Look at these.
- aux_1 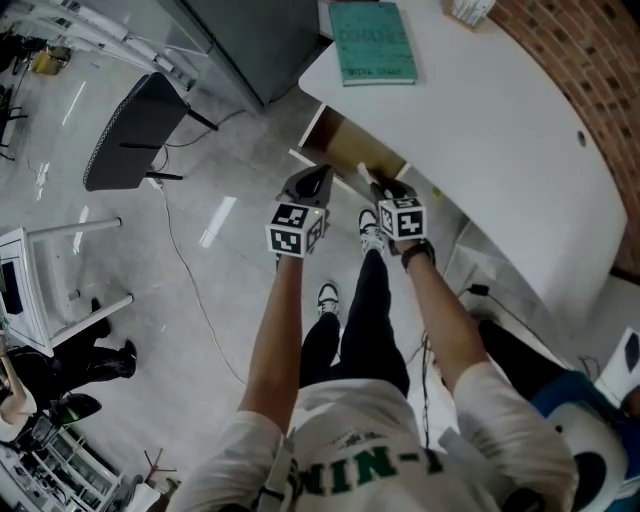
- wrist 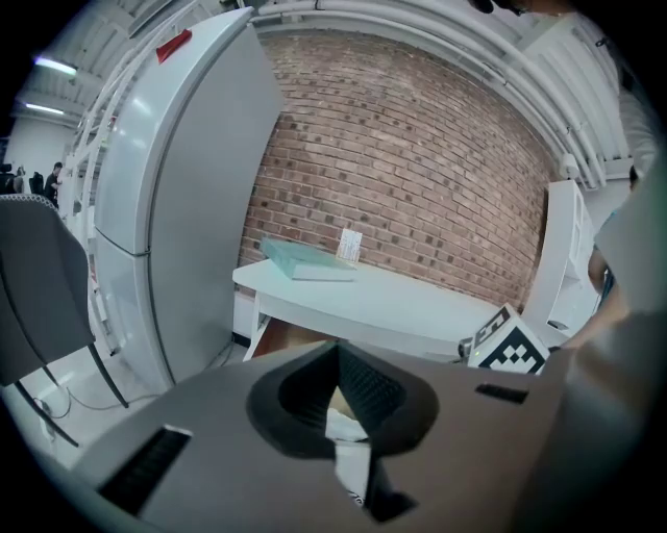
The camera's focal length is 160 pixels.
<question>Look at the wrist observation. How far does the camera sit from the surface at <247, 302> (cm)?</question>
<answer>82.2</answer>
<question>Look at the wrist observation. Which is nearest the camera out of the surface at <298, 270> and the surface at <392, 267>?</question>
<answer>surface at <298, 270></answer>
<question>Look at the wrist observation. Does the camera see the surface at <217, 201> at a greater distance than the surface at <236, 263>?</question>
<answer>nope</answer>
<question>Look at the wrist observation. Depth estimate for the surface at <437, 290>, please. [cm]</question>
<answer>62.9</answer>
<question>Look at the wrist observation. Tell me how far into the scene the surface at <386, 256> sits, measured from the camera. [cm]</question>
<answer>79.9</answer>
